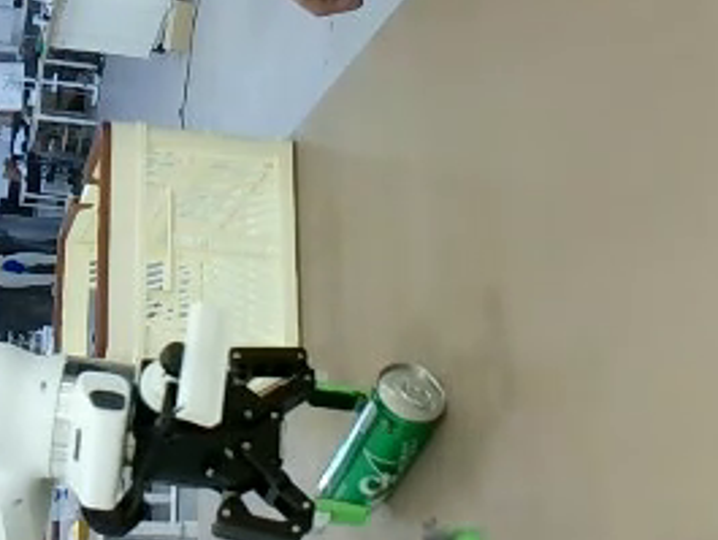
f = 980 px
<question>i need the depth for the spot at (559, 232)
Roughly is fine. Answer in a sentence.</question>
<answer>The depth is 0.59m.</answer>
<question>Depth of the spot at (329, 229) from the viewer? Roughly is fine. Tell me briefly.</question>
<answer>About 0.93m from the camera.</answer>
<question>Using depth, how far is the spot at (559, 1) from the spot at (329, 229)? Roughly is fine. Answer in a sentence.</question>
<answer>I'd say 0.39m.</answer>
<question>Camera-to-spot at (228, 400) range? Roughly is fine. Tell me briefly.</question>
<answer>0.65m or so.</answer>
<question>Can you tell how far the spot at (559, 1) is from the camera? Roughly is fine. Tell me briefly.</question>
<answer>Roughly 0.60m.</answer>
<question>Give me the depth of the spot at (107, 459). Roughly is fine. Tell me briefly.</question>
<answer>Depth: 0.58m.</answer>
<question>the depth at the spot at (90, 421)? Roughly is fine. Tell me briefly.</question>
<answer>Close to 0.58m.</answer>
